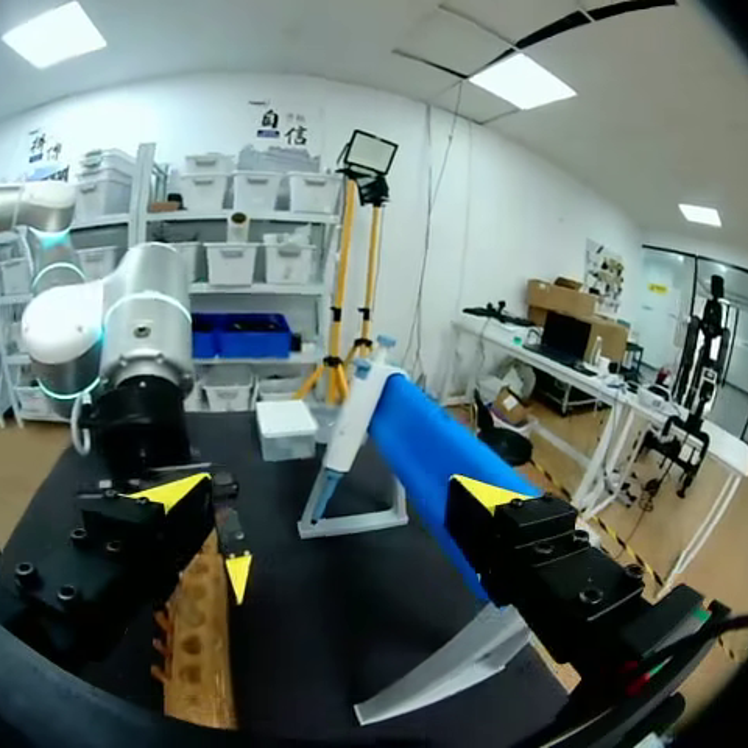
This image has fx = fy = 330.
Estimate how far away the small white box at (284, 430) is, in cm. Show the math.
Actual span ≈ 10.6 cm
Edge pixels: (258, 432), (316, 429)
Span in pixels = √((316 − 258)² + (432 − 429)²) = 58 px
Distance from the camera = focal length × actual span ÷ span in pixels = 330 × 10.6 ÷ 58 = 60.3 cm
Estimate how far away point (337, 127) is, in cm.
201.5
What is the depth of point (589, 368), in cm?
144.9
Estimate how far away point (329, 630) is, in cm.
27.9
